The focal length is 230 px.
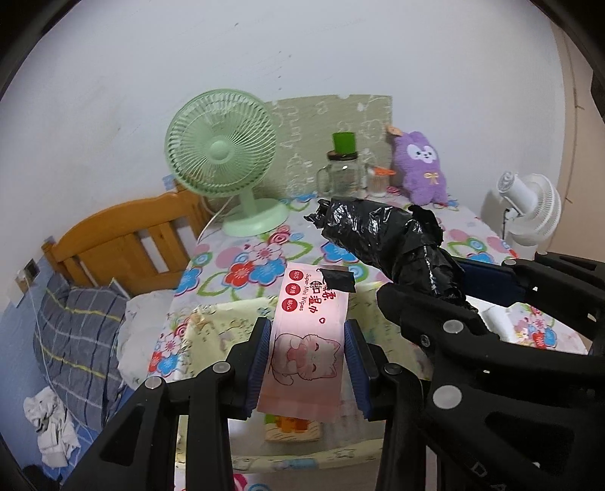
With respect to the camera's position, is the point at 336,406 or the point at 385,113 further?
the point at 385,113

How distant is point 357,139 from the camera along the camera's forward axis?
56.6cm

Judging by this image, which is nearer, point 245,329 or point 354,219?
point 354,219

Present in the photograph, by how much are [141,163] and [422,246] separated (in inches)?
29.08

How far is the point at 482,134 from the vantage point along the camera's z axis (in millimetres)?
534

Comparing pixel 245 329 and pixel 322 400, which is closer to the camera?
pixel 322 400

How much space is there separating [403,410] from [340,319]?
0.226 ft

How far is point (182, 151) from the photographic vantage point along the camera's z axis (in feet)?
1.120

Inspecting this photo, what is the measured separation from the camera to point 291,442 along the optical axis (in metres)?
0.172

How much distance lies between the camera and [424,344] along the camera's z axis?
0.234 ft

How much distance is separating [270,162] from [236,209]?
214 millimetres

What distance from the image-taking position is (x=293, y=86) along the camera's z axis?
46.3 centimetres

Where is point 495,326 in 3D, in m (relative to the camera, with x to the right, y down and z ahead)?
(0.241, 0.080, 0.212)

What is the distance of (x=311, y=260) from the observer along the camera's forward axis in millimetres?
415

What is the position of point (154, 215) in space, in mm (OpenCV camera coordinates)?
(-457, -149, 592)

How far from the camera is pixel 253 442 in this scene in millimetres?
177

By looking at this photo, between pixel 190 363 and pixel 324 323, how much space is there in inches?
5.54

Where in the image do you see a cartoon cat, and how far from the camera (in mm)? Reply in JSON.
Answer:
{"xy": [306, 340], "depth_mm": 114}

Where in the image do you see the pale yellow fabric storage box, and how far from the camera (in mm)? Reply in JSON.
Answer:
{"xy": [212, 329], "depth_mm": 229}
